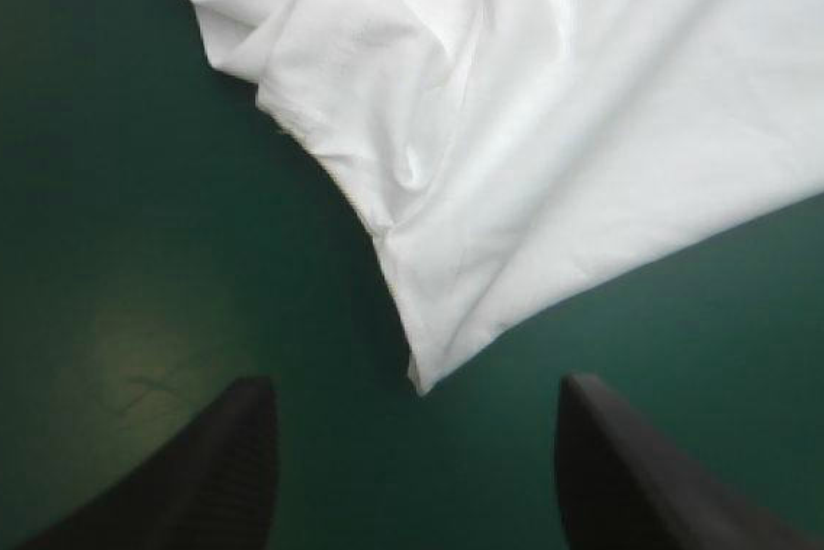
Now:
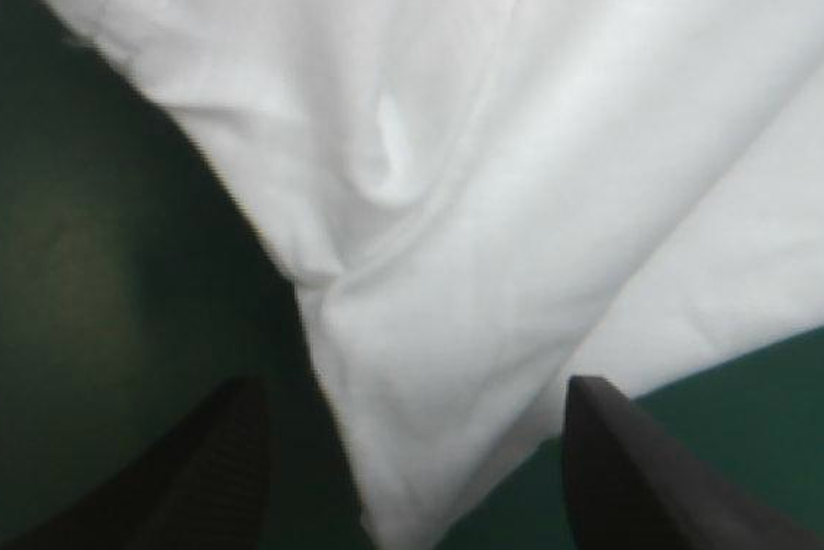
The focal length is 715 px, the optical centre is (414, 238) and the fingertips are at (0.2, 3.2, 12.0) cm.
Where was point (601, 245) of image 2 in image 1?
[509, 207]
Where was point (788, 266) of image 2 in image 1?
[622, 230]
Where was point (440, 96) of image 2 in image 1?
[432, 143]
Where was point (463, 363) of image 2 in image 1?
[448, 261]
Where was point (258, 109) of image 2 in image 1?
[356, 155]
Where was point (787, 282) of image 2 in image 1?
[622, 239]
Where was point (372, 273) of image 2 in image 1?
[406, 223]
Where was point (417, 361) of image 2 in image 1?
[428, 262]
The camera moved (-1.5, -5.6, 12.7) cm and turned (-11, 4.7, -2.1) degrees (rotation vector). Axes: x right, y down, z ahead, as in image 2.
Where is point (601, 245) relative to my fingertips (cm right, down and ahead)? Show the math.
In image 1: (509, 207)
Lens distortion: small
With the camera's turn undone = (509, 207) rotated by (11, -4.7, 2.1) degrees = (455, 70)
Parallax in y = 70 - 245 = -175 px
Pixels from centre = 70 - 238 = -168 px
Depth = (focal length * move down - pixels from centre * move ahead) / parallax = (715 * (-5.6) - (-168) * 12.7) / (-175) = (-4004 - (-2133.6)) / (-175) = -1870.4 / (-175) = 10.7 cm
Right of the camera = (x - centre x) * depth / focal length = (601 - 414) * 10.7 / 715 = 2.8 cm
Down from the camera = (y - centre y) * depth / focal length = (245 - 238) * 10.7 / 715 = 0.1 cm
From the fingertips = (right, down, depth) - fingertips = (2.8, 0.1, 10.7) - (0.2, 3.2, 12.0) = (2.6, -3.1, -1.3) cm
Between the fingers? no
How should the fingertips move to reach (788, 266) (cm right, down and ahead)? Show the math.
In image 1: (622, 230)
Lens distortion: small
With the camera's turn undone = (622, 230) rotated by (11, -4.7, 2.1) degrees = (566, 99)
Parallax in x = 566 - 788 = -222 px
Pixels from centre = 566 - 414 = 152 px
Depth = (focal length * move right - pixels from centre * move ahead) / parallax = (715 * (-1.5) - 152 * 12.7) / (-222) = (-1072.5 - 1930.4) / (-222) = -3002.9 / (-222) = 13.5 cm
Right of the camera = (x - centre x) * depth / focal length = (788 - 414) * 13.5 / 715 = 7.1 cm
Down from the camera = (y - centre y) * depth / focal length = (266 - 238) * 13.5 / 715 = 0.5 cm
From the fingertips = (right, down, depth) - fingertips = (7.1, 0.5, 13.5) - (0.2, 3.2, 12.0) = (6.9, -2.7, 1.5) cm
Between the fingers? no
